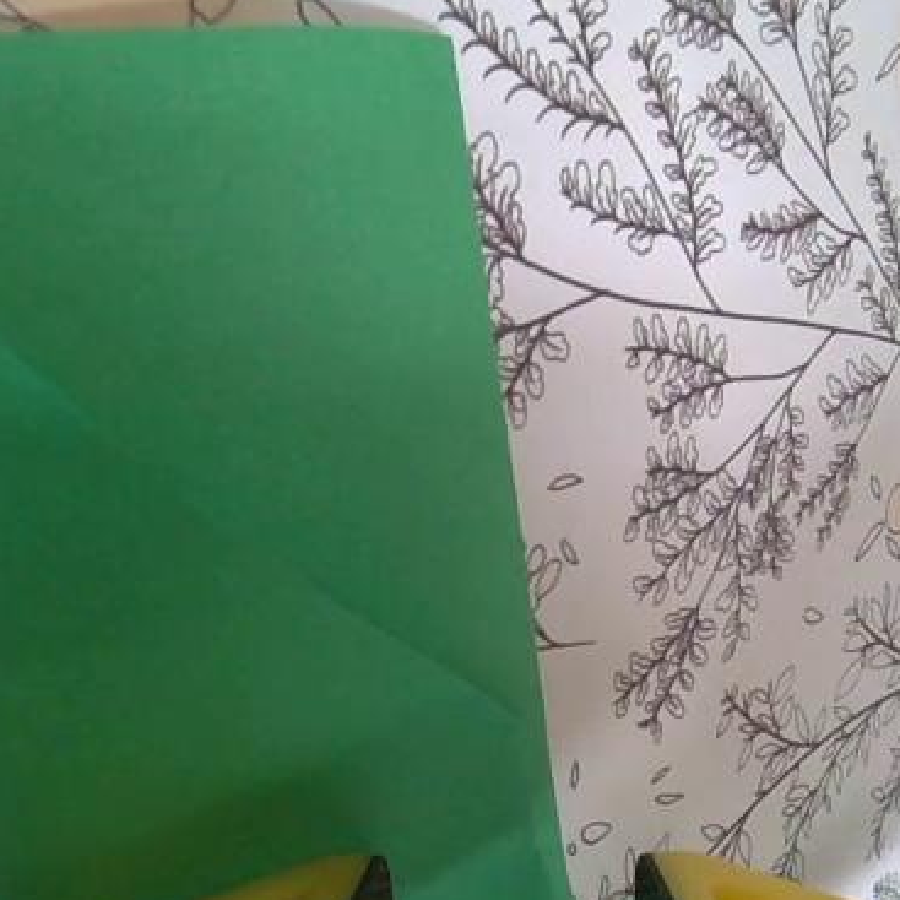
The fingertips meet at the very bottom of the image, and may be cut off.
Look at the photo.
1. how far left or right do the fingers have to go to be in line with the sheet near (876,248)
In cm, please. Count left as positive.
-5.4
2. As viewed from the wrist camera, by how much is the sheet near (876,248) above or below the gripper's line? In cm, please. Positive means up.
5.0
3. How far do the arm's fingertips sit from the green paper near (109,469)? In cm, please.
5.5
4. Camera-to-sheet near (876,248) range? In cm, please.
14.0
